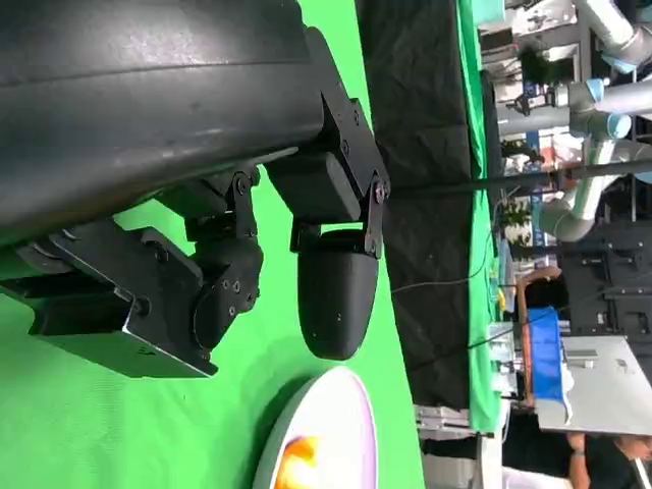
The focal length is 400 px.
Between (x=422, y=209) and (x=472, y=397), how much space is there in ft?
1.715

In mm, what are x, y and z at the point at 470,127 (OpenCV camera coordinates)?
(309, -265, 892)

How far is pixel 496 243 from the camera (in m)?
1.283

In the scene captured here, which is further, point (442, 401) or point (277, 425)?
point (442, 401)

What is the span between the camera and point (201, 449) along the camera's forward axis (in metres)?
0.215

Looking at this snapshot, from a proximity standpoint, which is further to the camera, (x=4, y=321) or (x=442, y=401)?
(x=442, y=401)

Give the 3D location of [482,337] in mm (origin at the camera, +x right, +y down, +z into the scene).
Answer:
(383, 234, 1017)

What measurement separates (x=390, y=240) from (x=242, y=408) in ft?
2.618

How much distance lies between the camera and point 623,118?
1287 mm

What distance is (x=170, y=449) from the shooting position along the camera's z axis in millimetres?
197

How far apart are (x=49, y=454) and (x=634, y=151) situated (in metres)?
2.007

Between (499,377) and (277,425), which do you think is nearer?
(277,425)

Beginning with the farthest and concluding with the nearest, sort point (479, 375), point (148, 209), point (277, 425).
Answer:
point (479, 375) → point (277, 425) → point (148, 209)

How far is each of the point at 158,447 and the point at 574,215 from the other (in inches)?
65.21

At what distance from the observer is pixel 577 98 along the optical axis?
1.393m

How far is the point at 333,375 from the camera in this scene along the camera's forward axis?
319mm

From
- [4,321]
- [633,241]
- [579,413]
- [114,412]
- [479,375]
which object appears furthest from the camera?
[633,241]

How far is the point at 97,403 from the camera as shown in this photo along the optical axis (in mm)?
164

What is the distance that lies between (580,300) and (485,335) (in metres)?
1.703

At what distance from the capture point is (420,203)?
0.964 metres

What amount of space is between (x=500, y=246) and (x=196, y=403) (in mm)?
1388

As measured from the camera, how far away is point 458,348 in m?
1.036

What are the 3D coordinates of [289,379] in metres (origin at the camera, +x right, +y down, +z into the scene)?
(-0.032, 0.102, 0.305)
